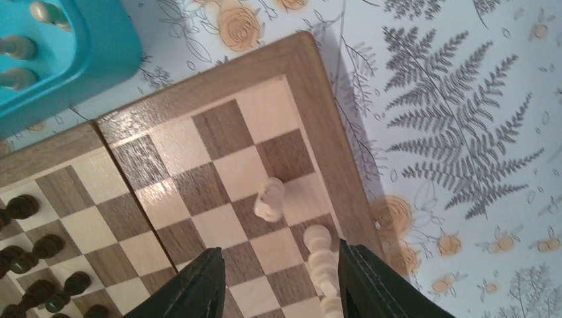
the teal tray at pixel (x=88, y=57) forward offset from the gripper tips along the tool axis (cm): 8
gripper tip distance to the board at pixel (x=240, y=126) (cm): 10
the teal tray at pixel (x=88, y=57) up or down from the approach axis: up
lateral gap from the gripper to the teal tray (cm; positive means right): -10
